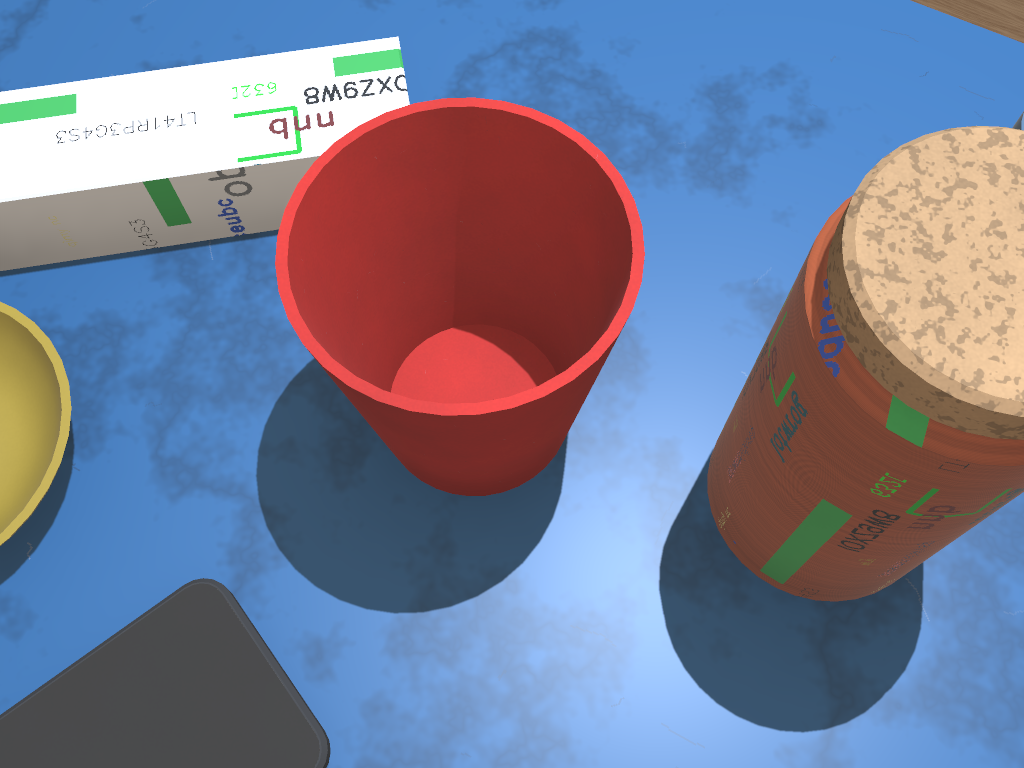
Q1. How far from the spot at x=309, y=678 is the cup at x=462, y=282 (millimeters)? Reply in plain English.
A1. I get 134 mm.

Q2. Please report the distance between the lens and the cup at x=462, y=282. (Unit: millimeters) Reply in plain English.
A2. It's about 339 mm away.

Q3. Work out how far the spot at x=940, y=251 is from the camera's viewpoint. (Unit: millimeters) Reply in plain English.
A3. The spot at x=940, y=251 sits about 200 mm away.

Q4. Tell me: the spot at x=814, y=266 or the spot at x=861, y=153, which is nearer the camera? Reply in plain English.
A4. It looks like the spot at x=814, y=266 is nearer.

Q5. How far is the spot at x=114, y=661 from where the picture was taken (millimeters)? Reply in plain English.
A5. The depth is 309 mm.

